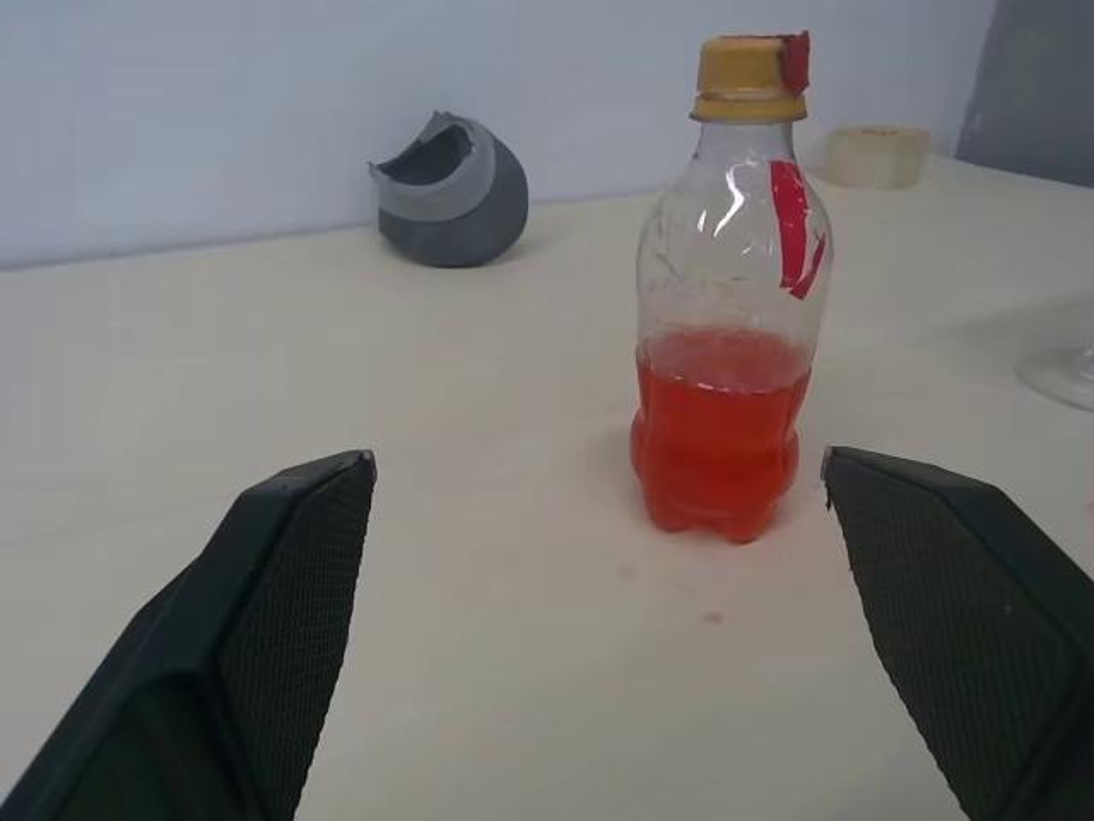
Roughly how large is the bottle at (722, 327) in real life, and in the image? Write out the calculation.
Actual size ≈ 16.4 cm
Endpoints: (688, 527), (772, 36)
Size in pixels = √((772 − 688)² + (527 − 36)²) = 498 px
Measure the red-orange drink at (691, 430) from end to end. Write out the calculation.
Actual size ≈ 6.2 cm
Endpoints: (633, 426), (797, 440)
Size in pixels = √((797 − 633)² + (440 − 426)²) = 165 px
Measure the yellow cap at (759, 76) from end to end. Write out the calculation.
Actual size ≈ 2.9 cm
Endpoints: (699, 76), (807, 76)
Size in pixels = 807 − 699 = 108 px
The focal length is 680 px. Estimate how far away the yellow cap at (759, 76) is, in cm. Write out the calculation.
Depth = focal length × actual size ÷ size in pixels = 680 × 2.9 ÷ 108 = 18.3 cm
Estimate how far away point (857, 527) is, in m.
0.094
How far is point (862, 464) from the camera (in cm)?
9.3
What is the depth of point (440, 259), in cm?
51.0
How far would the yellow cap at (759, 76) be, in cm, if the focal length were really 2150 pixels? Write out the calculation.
Depth = focal length × actual size ÷ size in pixels = 2150 × 2.9 ÷ 108 = 57.7 cm
